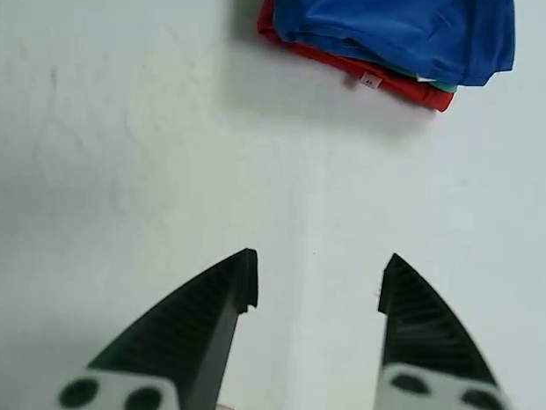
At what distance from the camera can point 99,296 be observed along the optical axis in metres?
0.261

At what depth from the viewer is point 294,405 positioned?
0.891ft

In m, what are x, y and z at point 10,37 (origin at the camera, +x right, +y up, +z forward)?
(-0.184, 0.117, 0.280)

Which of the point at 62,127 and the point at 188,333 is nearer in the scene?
the point at 188,333

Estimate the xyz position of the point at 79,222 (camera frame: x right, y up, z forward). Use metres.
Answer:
(-0.128, -0.011, 0.267)

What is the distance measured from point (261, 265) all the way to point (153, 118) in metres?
0.131

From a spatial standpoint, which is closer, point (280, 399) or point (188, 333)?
point (188, 333)

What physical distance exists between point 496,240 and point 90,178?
1.031ft

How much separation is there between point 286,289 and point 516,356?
0.192 m

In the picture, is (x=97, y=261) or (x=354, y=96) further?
(x=354, y=96)

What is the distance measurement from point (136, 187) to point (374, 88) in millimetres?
191

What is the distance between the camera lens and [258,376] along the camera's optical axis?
271 millimetres

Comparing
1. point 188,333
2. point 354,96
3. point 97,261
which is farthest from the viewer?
point 354,96

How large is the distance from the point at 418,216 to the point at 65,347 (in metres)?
0.265

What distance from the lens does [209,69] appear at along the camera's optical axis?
0.992ft

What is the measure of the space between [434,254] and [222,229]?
166 mm

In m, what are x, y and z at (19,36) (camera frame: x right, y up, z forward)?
(-0.178, 0.118, 0.281)

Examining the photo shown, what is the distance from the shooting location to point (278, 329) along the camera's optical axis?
0.913ft

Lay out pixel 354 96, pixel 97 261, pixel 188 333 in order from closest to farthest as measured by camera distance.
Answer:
pixel 188 333 < pixel 97 261 < pixel 354 96

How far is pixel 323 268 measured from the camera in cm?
29.1

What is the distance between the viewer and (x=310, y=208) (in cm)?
29.7

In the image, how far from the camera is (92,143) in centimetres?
27.7

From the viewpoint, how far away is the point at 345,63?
0.306 metres
